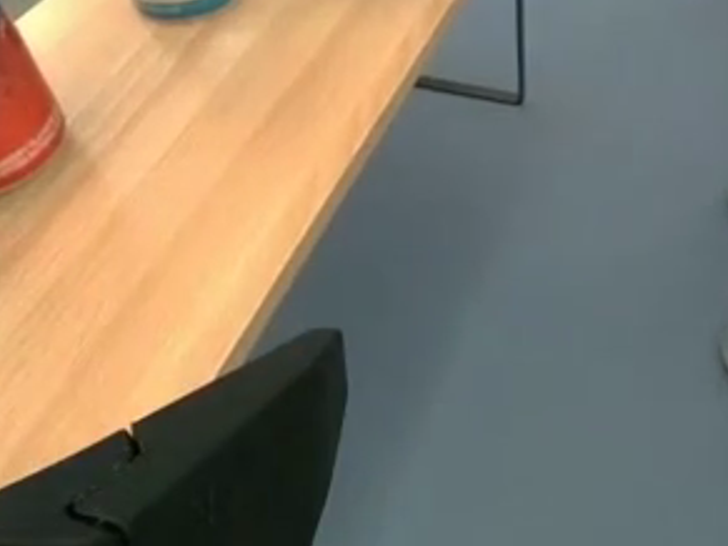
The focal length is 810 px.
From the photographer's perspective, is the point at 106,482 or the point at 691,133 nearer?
the point at 106,482

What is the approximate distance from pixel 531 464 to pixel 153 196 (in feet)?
0.693

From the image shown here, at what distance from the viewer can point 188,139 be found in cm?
34.1

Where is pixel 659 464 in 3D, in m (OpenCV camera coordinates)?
(0.143, 0.093, 0.379)

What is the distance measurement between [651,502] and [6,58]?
1.057ft

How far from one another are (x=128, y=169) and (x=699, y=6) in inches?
18.96

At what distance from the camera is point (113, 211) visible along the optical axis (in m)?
0.321

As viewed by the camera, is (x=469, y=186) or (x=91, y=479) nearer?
(x=91, y=479)

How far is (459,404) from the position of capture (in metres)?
0.419

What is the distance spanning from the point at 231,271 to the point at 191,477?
0.747 ft

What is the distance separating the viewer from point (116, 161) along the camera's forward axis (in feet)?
1.103

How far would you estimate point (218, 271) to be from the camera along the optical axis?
29.8cm

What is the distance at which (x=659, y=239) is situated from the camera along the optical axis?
0.464 m

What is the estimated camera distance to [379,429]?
1.370 ft

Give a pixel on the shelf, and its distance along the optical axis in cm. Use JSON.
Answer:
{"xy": [163, 194], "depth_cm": 32.4}

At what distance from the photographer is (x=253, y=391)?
88 mm

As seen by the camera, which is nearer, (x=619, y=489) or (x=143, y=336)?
(x=143, y=336)

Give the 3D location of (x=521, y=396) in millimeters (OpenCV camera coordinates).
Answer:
(82, 64, 414)
